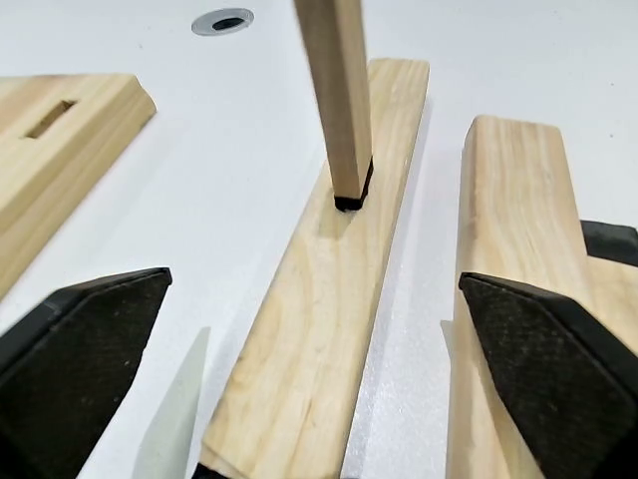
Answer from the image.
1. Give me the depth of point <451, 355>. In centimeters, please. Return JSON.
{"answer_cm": 10.6}
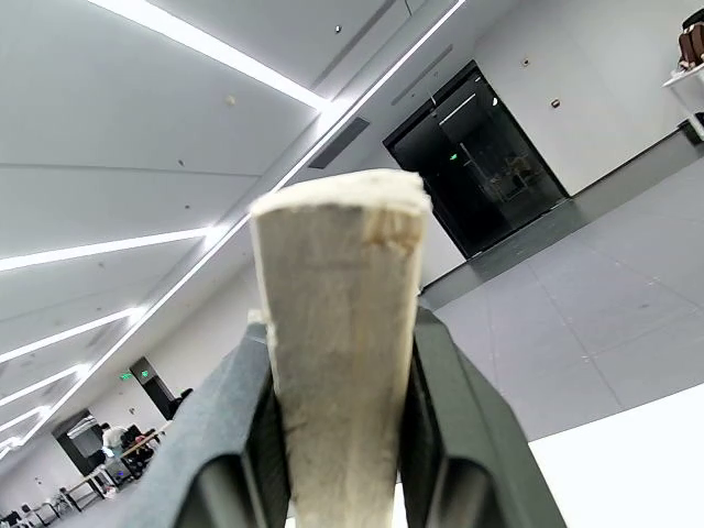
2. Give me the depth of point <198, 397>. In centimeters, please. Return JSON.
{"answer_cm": 6.3}
